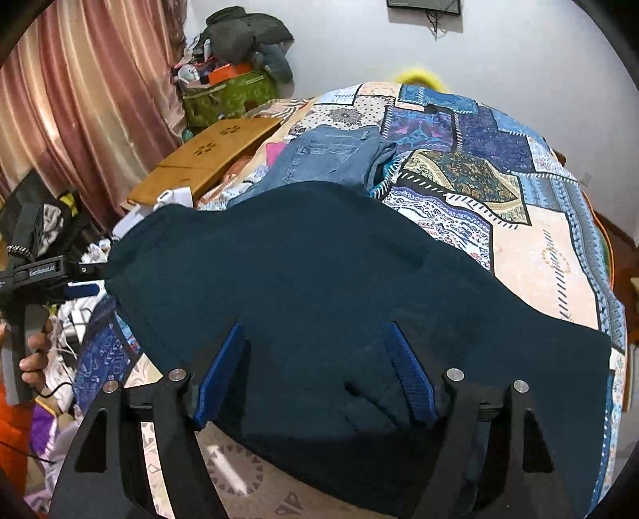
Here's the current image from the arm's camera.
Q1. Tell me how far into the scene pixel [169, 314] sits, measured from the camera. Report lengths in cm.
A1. About 16.7cm from the camera.

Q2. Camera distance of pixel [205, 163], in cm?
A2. The camera is 61.9cm from pixel [205, 163].

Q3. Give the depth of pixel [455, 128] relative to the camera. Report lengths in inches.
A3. About 19.0in.

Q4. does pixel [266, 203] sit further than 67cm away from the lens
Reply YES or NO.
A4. NO

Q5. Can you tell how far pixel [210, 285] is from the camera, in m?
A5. Roughly 0.186m.

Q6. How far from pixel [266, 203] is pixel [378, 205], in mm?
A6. Estimated: 122mm.

